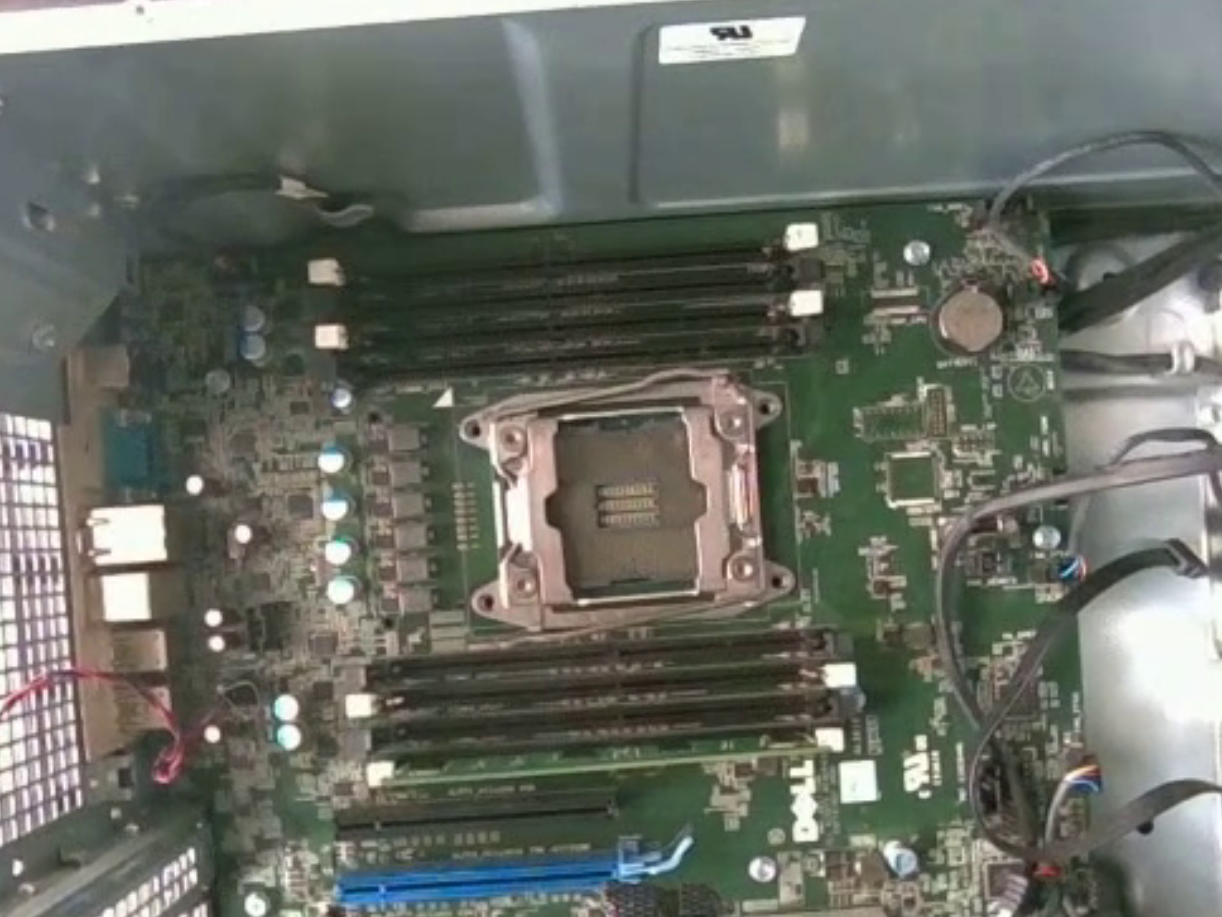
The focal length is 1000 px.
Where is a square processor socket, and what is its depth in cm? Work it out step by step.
Position in the image: (627, 486)
Edges: (495, 513), (757, 490)
Size in the image = √((757 − 495)² + (513 − 490)²) = 263 px
Real size ≈ 8.4 cm
Depth = focal length × real size / size in the image = 1000 × 8.4 / 263 = 31.9 cm
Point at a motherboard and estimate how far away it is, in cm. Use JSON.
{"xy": [559, 519], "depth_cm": 32.0}
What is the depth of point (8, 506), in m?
0.263
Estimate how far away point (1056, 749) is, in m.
0.321
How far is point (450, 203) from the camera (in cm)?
30.8
